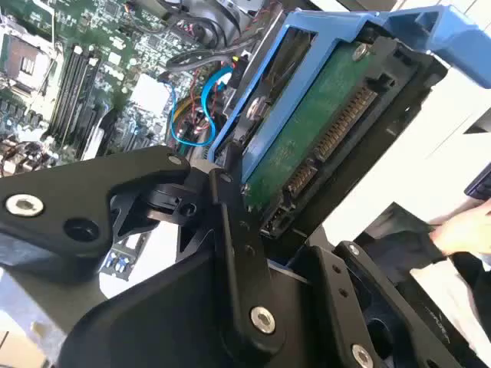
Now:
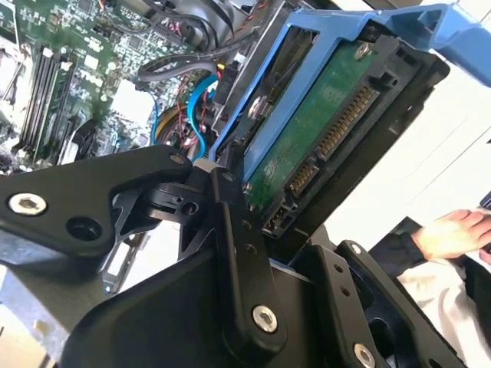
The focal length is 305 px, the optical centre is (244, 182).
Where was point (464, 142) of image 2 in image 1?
[445, 131]
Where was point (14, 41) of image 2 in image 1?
[50, 40]
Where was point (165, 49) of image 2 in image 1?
[180, 47]
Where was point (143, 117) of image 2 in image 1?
[158, 108]
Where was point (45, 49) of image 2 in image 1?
[76, 47]
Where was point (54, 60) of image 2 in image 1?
[82, 57]
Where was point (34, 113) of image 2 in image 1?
[63, 104]
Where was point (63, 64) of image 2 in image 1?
[91, 59]
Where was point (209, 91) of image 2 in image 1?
[218, 84]
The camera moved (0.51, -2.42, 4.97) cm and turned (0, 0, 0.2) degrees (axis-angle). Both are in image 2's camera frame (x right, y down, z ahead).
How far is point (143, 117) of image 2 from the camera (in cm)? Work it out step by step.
In image 1: (158, 108)
Lens distortion: small
Corrected for the turn = (158, 108) rotated by (0, 0, -0.2) degrees = (158, 108)
Disparity in x = 158 − 143 = 15 px
Pixels from centre = 158 − 244 = -86 px
Depth = (focal length × move right − pixels from centre × move ahead) ÷ disparity = (305 × 0.51 − (-86) × 4.97) ÷ 15 = (155.55 − (-427.42)) ÷ 15 = 582.97 ÷ 15 = 38.9 cm
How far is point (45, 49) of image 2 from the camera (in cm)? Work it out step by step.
In image 1: (76, 47)
Lens distortion: small
Corrected for the turn = (76, 47) rotated by (0, 0, -0.2) degrees = (76, 48)
Disparity in x = 76 − 45 = 31 px
Pixels from centre = 76 − 244 = -168 px
Depth = (focal length × move right − pixels from centre × move ahead) ÷ disparity = (305 × 0.51 − (-168) × 4.97) ÷ 31 = (155.55 − (-834.96)) ÷ 31 = 990.51 ÷ 31 = 32.0 cm
